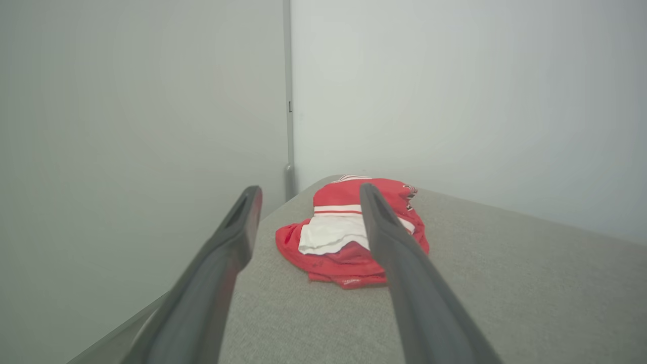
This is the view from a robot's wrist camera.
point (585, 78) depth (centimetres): 46.8
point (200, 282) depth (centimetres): 6.3
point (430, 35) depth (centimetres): 58.1
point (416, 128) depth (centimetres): 66.5
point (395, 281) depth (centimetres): 7.0
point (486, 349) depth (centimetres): 4.9
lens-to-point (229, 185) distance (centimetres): 68.9
